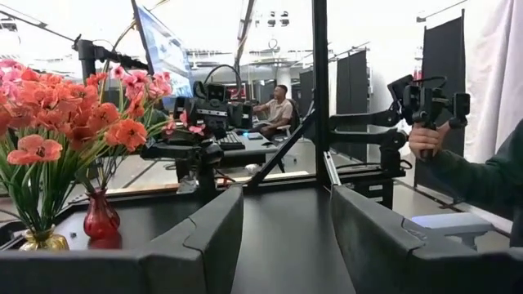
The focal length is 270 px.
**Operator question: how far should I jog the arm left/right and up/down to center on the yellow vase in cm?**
33 cm left / 20 cm down

